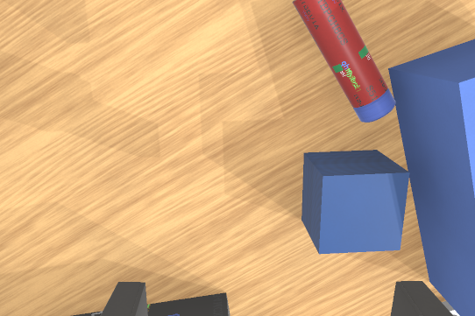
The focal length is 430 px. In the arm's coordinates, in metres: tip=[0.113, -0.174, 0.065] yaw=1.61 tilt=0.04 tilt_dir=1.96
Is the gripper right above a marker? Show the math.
Marker: pixel (342, 46)
Going straight down, the gripper lands at: (247, 207)
Gap right in the image ≈ 0.036 m
Gap up in the image ≈ 0.078 m
Image right, in the arm's axes = (cos(yaw), sin(yaw)) = (cos(1.61), sin(1.61)) = (-0.039, 0.999)
Image up, in the arm's axes = (-sin(yaw), cos(yaw)) = (-0.999, -0.039)
Move = gap right × image right + gap up × image up = 0.036 × (-0.039, 0.999) + 0.078 × (-0.999, -0.039) = (-0.079, 0.033) m
Goal = tip + move = (0.113, -0.174) + (-0.079, 0.033) = (0.034, -0.141) m
Distance to move = √((-0.079)² + 0.033²) = 0.086 m
Lined up (within 0.02 m)? 0.086 ≥ 0.02, so no
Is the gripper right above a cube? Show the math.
Cube: pixel (353, 201)
Going straight down, the gripper lands at: (247, 207)
Gap right in the image ≈ 0.041 m
Gap up in the image ≈ 0.017 m
Image right, in the arm's axes = (cos(yaw), sin(yaw)) = (cos(1.61), sin(1.61)) = (-0.039, 0.999)
Image up, in the arm's axes = (-sin(yaw), cos(yaw)) = (-0.999, -0.039)
Move = gap right × image right + gap up × image up = 0.041 × (-0.039, 0.999) + 0.017 × (-0.999, -0.039) = (-0.019, 0.040) m
Goal = tip + move = (0.113, -0.174) + (-0.019, 0.040) = (0.094, -0.134) m
Distance to move = √((-0.019)² + 0.040²) = 0.044 m
Lined up (within 0.02 m)? 0.044 ≥ 0.02, so no
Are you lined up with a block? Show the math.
Block: pixel (460, 174)
Going straight down, the gripper lands at: (247, 207)
Gap right in the image ≈ 0.075 m
Gap up in the image ≈ 0.033 m
Image right, in the arm's axes = (cos(yaw), sin(yaw)) = (cos(1.61), sin(1.61)) = (-0.039, 0.999)
Image up, in the arm's axes = (-sin(yaw), cos(yaw)) = (-0.999, -0.039)
Move = gap right × image right + gap up × image up = 0.075 × (-0.039, 0.999) + 0.033 × (-0.999, -0.039) = (-0.036, 0.074) m
Goal = tip + move = (0.113, -0.174) + (-0.036, 0.074) = (0.077, -0.100) m
Distance to move = √((-0.036)² + 0.074²) = 0.082 m
Lined up (within 0.02 m)? 0.082 ≥ 0.02, so no
